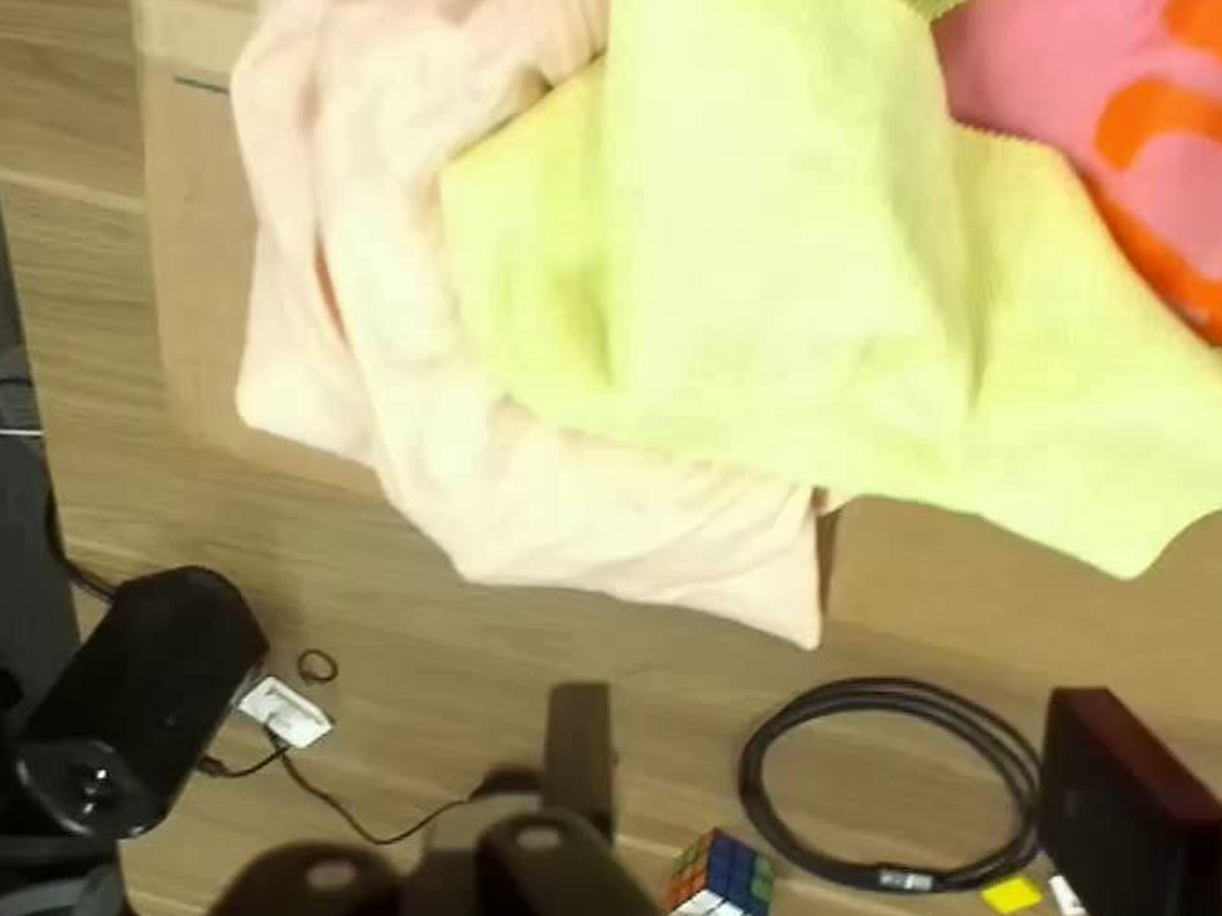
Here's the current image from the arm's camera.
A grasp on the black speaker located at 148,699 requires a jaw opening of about 11.1 cm.
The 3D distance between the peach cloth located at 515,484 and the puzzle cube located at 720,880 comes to 64.9 cm.
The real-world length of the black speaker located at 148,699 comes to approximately 20.2 cm.
